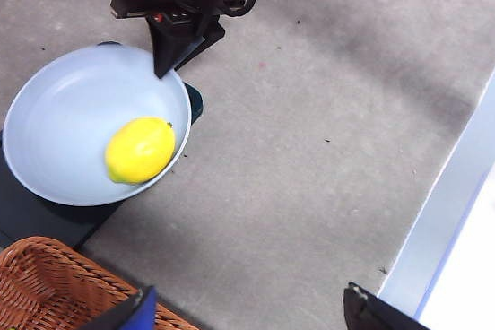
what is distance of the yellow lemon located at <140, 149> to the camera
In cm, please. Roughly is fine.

Its depth is about 41 centimetres.

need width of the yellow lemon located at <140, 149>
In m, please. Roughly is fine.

Around 0.07 metres, I'd say.

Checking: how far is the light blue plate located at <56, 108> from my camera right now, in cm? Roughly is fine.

That's 48 centimetres.

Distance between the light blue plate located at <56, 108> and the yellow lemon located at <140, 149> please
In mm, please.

~151 millimetres

